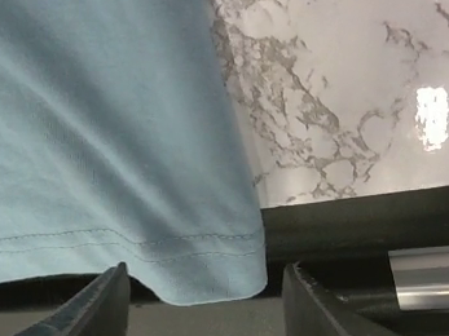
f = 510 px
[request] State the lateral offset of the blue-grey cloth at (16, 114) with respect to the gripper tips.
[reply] 5.9 cm to the left
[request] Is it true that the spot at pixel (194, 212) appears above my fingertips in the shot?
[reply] yes
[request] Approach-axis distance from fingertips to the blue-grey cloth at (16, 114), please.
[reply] 4.4 cm
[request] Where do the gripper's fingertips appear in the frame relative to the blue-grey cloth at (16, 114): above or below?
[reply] below
